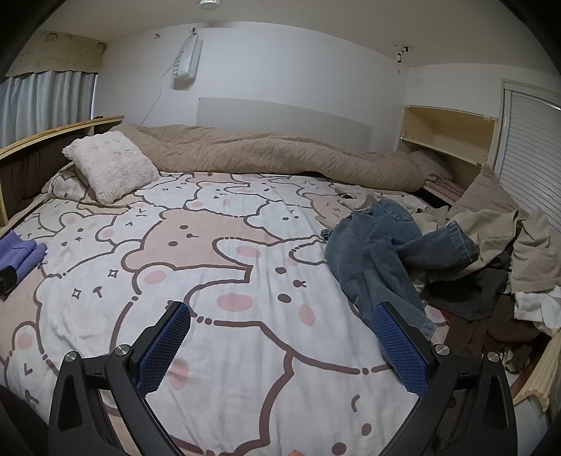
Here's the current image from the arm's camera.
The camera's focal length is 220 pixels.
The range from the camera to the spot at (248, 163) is 1.003 m.
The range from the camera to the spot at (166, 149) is 0.920 m.
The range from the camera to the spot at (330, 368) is 0.263 m.
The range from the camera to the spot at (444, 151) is 0.899 m.
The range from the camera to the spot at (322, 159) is 1.023 m.
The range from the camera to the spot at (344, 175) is 1.055 m.
